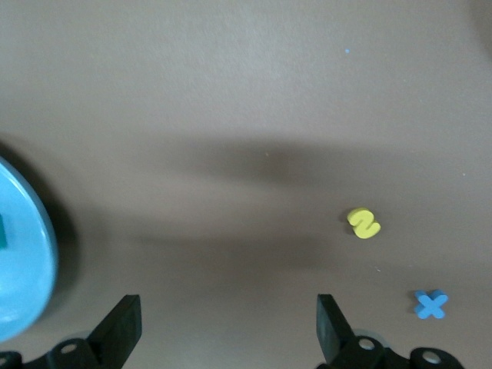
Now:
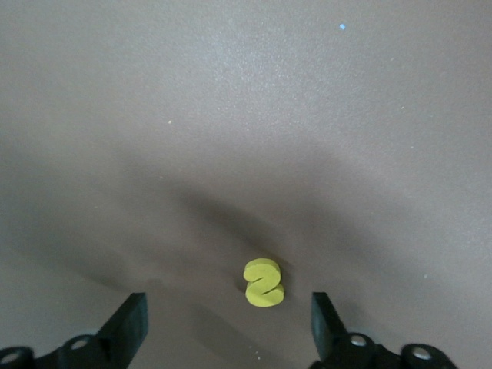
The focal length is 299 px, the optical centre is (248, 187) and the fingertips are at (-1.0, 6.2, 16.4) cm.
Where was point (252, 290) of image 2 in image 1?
[358, 229]
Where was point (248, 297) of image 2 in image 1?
[358, 234]
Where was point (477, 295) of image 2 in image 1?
out of view
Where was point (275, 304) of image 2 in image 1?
[376, 232]
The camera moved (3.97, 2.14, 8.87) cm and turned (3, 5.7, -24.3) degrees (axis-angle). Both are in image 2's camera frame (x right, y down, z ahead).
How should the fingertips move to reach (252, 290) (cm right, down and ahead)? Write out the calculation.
Same point in image 1: (358, 229)
Lens distortion: small
With the camera's turn undone = (358, 229) rotated by (-3, -5.7, 24.3) degrees = (298, 278)
Disparity in x = 298 - 252 = 46 px
Pixels from centre = 298 - 248 = 50 px
Depth = (focal length * move right - pixels from centre * move ahead) / disparity = (299 * 3.97 - 50 * 8.87) / 46 = (1187.03 - 443.5) / 46 = 743.53 / 46 = 16.2 cm
Right of the camera = (x - centre x) * depth / focal length = (252 - 248) * 16.2 / 299 = 0.2 cm
Down from the camera = (y - centre y) * depth / focal length = (290 - 187) * 16.2 / 299 = 5.6 cm
From the fingertips = (right, down, depth) - fingertips = (0.2, 5.6, 16.2) - (-1.0, 6.2, 16.4) = (1.2, -0.6, -0.2) cm
Between the fingers? yes
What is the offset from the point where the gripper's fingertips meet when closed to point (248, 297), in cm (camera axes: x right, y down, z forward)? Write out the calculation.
Same point in image 1: (358, 234)
Lens distortion: small
With the camera's turn undone = (358, 234) rotated by (-3, -5.7, 24.3) degrees = (296, 283)
Disparity in x = 296 - 248 = 48 px
Pixels from centre = 296 - 248 = 48 px
Depth = (focal length * move right - pixels from centre * move ahead) / disparity = (299 * 3.97 - 48 * 8.87) / 48 = (1187.03 - 425.76) / 48 = 761.27 / 48 = 15.9 cm
Right of the camera = (x - centre x) * depth / focal length = (248 - 248) * 15.9 / 299 = 0.0 cm
Down from the camera = (y - centre y) * depth / focal length = (297 - 187) * 15.9 / 299 = 5.8 cm
From the fingertips = (right, down, depth) - fingertips = (0.0, 5.8, 15.9) - (-1.0, 6.2, 16.4) = (1.0, -0.4, -0.5) cm
Between the fingers? yes
